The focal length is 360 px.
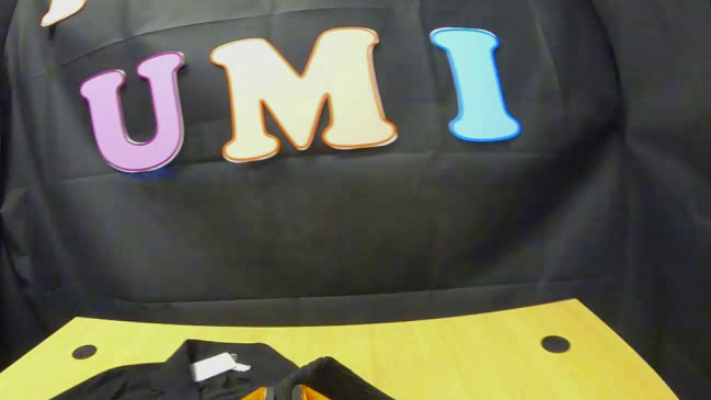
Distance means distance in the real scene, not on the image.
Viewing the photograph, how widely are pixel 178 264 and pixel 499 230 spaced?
758 millimetres

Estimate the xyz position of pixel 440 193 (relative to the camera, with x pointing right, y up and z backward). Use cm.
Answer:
(18.5, 2.2, -76.8)

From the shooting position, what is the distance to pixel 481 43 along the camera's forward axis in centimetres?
72.3

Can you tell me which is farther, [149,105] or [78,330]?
[149,105]

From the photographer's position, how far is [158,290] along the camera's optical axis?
77.4cm

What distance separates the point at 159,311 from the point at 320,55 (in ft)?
2.63

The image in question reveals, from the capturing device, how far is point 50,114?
685mm

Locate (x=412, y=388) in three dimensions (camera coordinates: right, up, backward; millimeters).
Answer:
(92, -281, -427)

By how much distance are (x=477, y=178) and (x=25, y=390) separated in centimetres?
99.1

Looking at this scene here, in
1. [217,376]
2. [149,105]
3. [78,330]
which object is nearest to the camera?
[217,376]

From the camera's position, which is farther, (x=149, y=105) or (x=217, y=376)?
(x=149, y=105)

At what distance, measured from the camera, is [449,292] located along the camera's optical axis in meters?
0.81

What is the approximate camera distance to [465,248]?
79.2 centimetres

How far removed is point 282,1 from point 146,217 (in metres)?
0.66

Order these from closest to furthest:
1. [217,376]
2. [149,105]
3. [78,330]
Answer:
1. [217,376]
2. [78,330]
3. [149,105]

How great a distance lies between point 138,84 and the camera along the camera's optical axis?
703 mm

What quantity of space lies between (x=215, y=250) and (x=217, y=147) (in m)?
0.27

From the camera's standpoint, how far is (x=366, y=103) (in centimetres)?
73.7

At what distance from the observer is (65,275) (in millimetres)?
747

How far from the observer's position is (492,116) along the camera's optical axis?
0.74 metres

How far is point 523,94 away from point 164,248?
92.9cm

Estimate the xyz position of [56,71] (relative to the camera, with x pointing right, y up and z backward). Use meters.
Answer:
(-0.746, 0.453, -0.668)
